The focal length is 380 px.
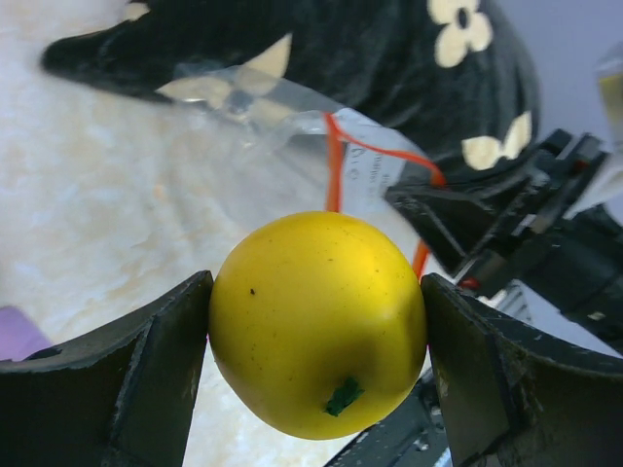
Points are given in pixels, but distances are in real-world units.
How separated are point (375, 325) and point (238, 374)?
0.143 feet

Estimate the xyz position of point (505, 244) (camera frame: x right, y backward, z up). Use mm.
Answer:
(107, -215, -6)

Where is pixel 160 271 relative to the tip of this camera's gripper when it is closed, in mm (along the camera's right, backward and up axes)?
(-151, -215, -17)

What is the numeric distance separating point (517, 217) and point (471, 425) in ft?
0.443

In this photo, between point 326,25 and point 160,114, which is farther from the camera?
point 160,114

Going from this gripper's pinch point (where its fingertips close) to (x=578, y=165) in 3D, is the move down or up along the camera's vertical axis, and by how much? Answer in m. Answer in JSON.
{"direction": "up", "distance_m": 0.054}

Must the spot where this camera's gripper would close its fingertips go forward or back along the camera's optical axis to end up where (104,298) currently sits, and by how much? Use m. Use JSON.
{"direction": "forward", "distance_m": 0.182}

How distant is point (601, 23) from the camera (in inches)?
24.11

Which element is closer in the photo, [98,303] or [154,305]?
[154,305]

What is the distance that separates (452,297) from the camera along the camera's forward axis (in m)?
0.117

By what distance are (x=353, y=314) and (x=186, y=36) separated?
1.017ft

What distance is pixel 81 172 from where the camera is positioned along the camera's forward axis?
1.105ft

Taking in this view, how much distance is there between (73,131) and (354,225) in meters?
0.327

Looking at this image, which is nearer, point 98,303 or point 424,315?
point 424,315

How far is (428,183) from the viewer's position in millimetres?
259

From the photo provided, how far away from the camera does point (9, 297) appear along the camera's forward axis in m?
0.290

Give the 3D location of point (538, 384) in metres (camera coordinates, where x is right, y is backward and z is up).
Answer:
(0.041, -0.069, -0.028)

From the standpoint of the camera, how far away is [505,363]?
0.081 metres

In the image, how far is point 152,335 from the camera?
94mm

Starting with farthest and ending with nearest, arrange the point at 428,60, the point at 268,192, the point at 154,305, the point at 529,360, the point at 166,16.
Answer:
the point at 268,192 > the point at 428,60 > the point at 166,16 > the point at 154,305 > the point at 529,360

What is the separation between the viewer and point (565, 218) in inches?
7.12

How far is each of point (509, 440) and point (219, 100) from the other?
393mm

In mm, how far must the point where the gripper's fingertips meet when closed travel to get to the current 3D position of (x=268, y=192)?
324

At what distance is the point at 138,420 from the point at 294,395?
0.132 ft

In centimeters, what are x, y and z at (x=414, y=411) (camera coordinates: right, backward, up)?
(14.1, -54.6, -25.6)

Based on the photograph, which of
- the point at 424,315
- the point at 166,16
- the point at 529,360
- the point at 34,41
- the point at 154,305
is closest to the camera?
the point at 529,360

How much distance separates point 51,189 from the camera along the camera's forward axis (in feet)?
1.051
